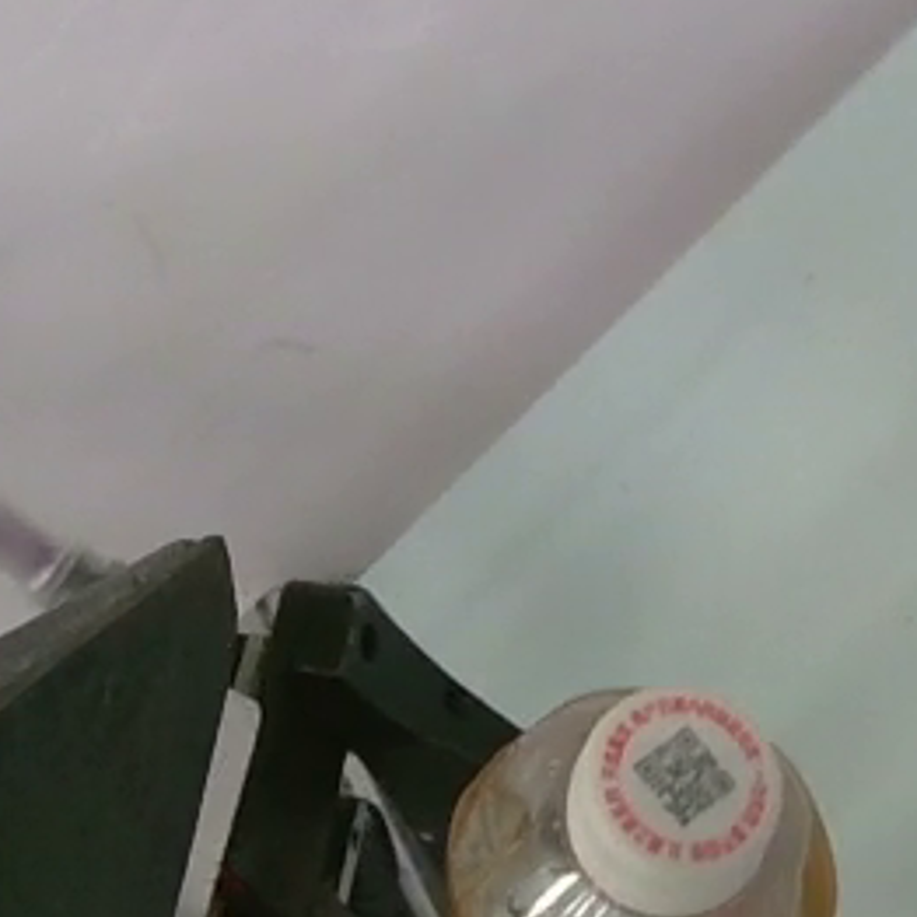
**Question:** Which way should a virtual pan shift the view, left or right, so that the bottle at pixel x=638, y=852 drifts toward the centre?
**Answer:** right

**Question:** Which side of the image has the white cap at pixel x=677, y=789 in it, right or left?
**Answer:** right

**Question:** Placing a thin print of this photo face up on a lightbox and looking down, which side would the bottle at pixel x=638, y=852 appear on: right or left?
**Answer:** right

